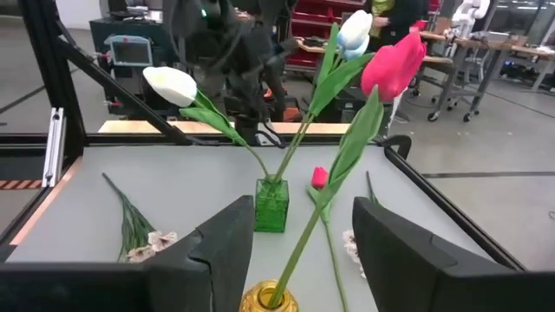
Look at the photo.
Find the distance between the surface at (291,176) and the camera.
[a] 0.15m
[b] 0.30m
[c] 0.59m
[d] 1.17m
Answer: c
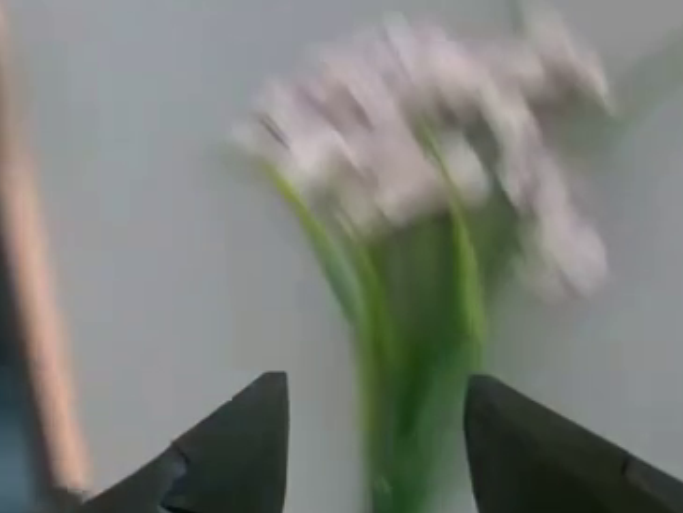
Find the distance between the surface at (347,425) and the camera.
[a] 0.22m
[b] 0.36m
[c] 0.97m
[d] 0.59m
Answer: a
